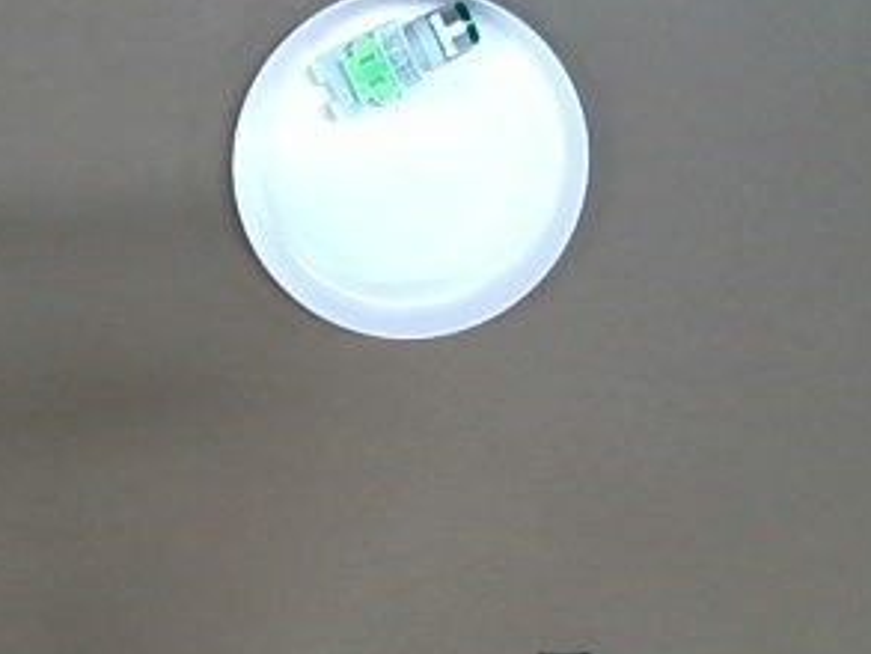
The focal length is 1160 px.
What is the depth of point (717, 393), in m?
0.63
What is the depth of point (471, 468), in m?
0.64
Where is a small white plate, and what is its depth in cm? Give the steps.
Location: (408, 218)
Edges: (233, 162), (587, 162)
Size in the image = 587 - 233 = 354 px
Real size: about 18.4 cm
Depth = focal length * real size / size in the image = 1160 * 18.4 / 354 = 60.3 cm
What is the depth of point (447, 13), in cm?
57.2
